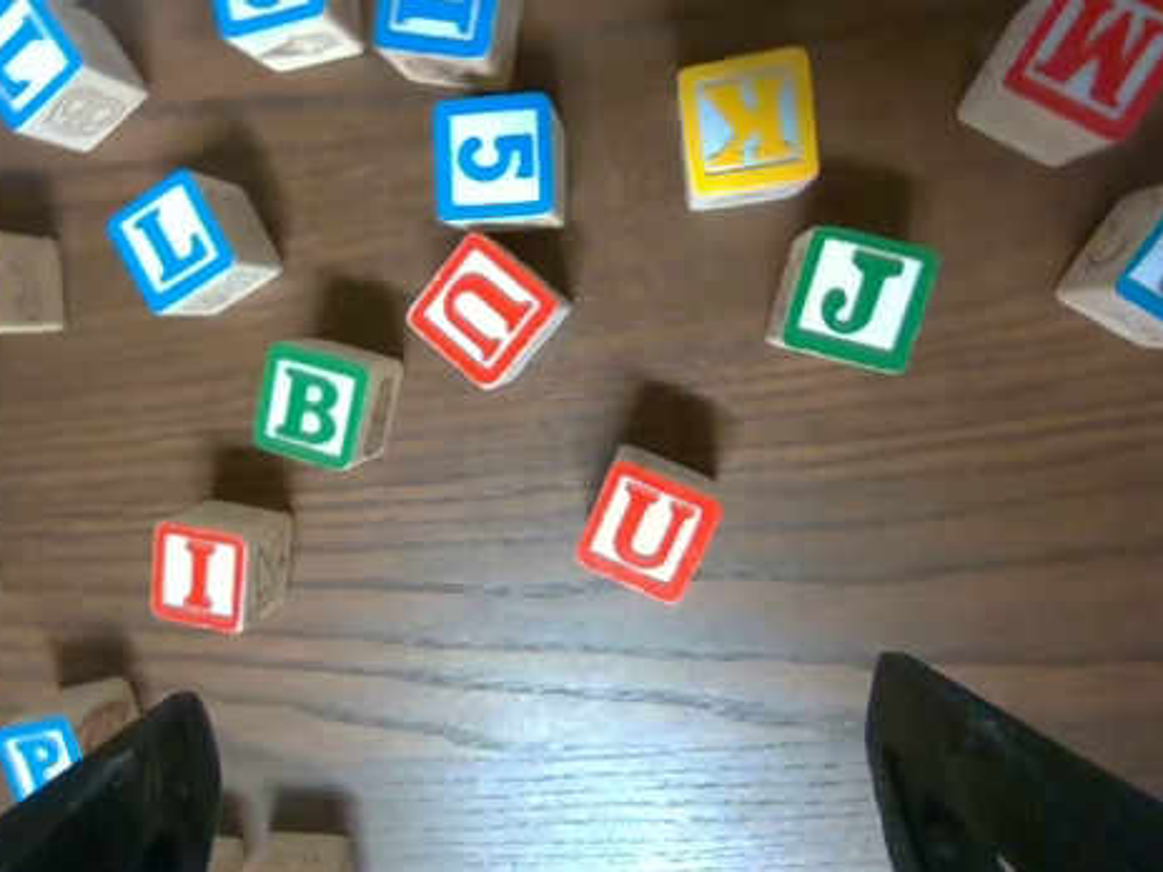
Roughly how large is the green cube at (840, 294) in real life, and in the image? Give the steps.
True size ≈ 3.3 cm
Edge pixels: (782, 280), (923, 314)
Size in pixels = √((923 − 782)² + (314 − 280)²) = 145 px
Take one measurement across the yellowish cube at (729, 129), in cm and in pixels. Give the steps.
True size ≈ 3.0 cm
Edge pixels: (682, 134), (812, 123)
Size in pixels = √((812 − 682)² + (134 − 123)²) = 130 px
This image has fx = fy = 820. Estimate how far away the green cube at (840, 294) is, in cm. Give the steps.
Distance = focal length × true size / size in pixels = 820 × 3.3 / 145 = 18.7 cm
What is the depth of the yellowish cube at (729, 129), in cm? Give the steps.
Distance = focal length × true size / size in pixels = 820 × 3.0 / 130 = 18.9 cm
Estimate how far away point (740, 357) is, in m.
0.229
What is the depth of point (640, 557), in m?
0.212
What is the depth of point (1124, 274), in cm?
18.1
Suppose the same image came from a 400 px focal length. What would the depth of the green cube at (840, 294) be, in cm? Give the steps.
Distance = focal length × true size / size in pixels = 400 × 3.3 / 145 = 9.1 cm
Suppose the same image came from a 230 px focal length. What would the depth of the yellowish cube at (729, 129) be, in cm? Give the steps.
Distance = focal length × true size / size in pixels = 230 × 3.0 / 130 = 5.3 cm
